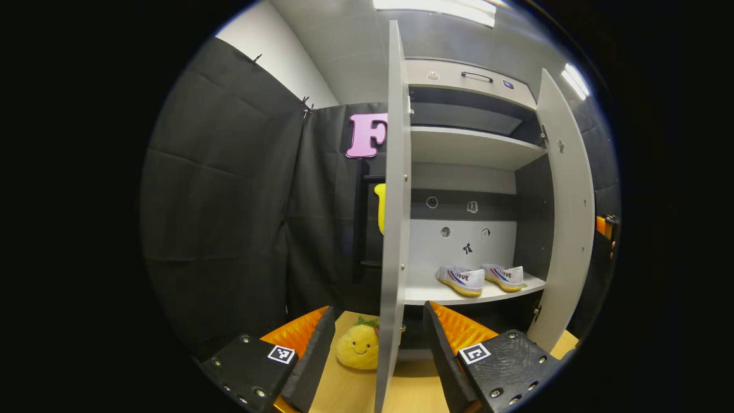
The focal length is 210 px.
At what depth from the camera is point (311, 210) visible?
4.091 ft

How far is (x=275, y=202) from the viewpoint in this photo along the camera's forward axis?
1202mm

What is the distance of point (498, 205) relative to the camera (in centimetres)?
68.5

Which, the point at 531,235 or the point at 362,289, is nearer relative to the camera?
the point at 531,235

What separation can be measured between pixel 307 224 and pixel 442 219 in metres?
0.86

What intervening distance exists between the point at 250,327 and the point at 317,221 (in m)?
0.90

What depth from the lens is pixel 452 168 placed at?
699mm

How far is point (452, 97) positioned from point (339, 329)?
3.850 ft

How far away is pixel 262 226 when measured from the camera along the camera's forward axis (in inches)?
43.08

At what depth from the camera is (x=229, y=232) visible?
0.86 m

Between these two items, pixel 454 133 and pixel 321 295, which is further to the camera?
pixel 321 295

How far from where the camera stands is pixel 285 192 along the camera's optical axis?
4.246 ft

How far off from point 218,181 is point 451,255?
1.12 meters

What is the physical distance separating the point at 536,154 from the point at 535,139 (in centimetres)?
9.5

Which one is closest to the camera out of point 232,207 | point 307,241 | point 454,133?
point 454,133

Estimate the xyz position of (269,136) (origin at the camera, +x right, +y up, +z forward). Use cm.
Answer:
(-63.0, 51.1, 111.4)

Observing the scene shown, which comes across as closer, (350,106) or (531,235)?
(531,235)

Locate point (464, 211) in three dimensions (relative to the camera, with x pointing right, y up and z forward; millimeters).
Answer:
(363, -20, 694)

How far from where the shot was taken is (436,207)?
0.70 m

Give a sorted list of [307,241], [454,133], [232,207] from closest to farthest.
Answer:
[454,133] < [232,207] < [307,241]

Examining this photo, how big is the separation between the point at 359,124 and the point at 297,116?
1.685 feet

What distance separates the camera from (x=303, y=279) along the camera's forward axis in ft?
3.97

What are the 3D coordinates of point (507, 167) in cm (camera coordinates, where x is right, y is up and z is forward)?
(57.5, 18.6, 66.9)
